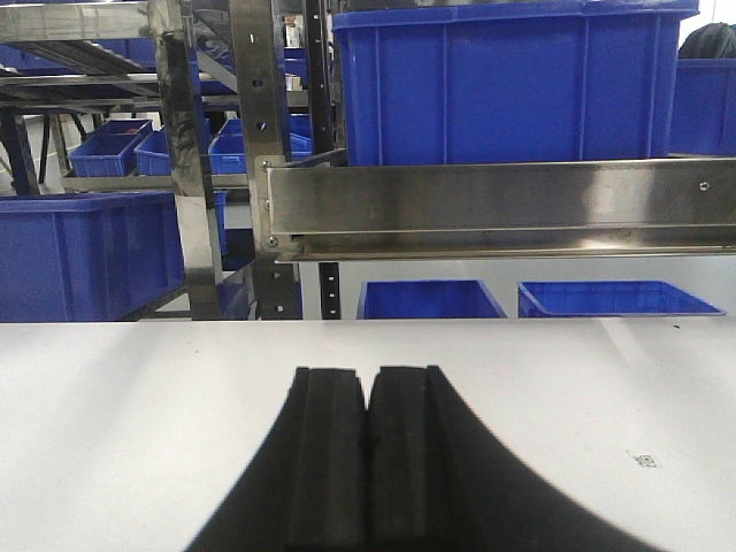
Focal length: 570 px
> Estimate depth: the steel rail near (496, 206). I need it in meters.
Approximately 0.589 m.
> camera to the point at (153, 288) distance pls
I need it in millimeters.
Around 910 mm.
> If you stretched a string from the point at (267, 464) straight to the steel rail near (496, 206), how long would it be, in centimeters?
Looks like 53.3 cm.
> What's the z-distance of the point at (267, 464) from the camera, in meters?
0.083 m, roughly.
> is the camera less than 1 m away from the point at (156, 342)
Yes.
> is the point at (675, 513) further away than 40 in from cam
No.
